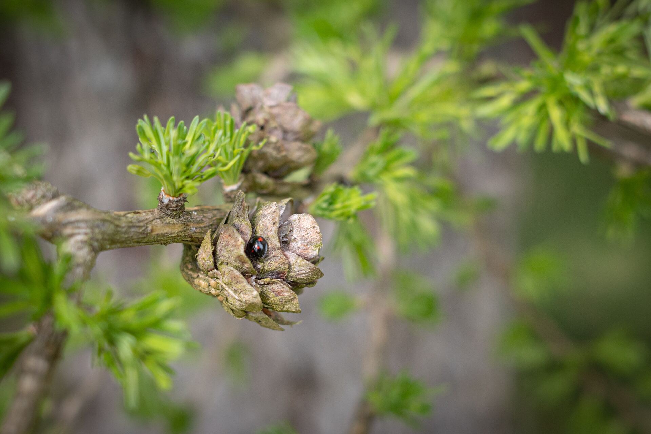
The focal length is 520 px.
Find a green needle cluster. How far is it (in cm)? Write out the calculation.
Pixel: (191, 152)
Edge pixels: (131, 157), (262, 143)
Size in pixels = sqrt((262 - 131)**2 + (157 - 143)**2) = 132 px
Actual size ~ 2.2 cm
Distance from the camera = focal length * actual size / size in pixels = 520 * 2.2 / 132 = 8.7 cm
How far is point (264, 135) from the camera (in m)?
0.104
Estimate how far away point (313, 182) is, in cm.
11.7
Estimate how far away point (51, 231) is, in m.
0.081
